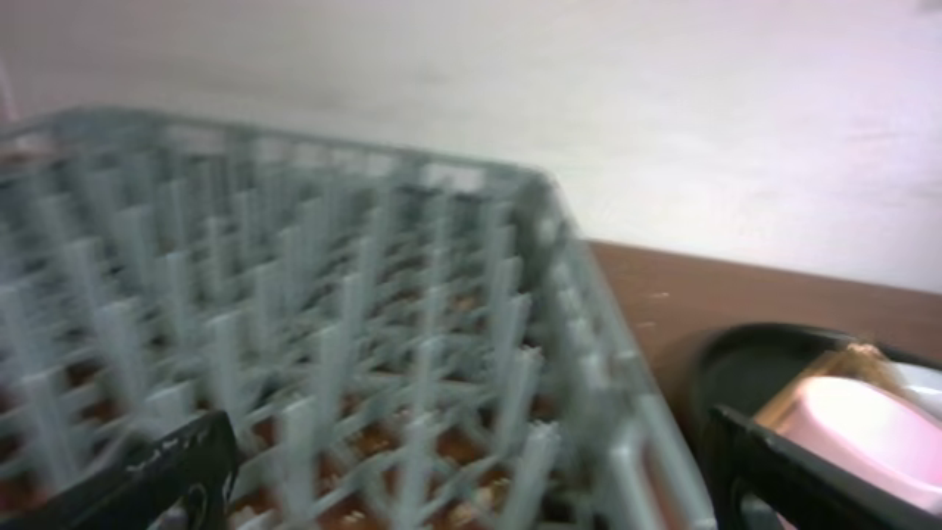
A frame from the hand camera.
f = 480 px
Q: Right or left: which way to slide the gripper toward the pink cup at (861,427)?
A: right
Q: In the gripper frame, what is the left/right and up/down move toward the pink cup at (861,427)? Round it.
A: 23 cm right, 14 cm down
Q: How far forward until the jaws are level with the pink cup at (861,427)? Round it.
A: 14 cm
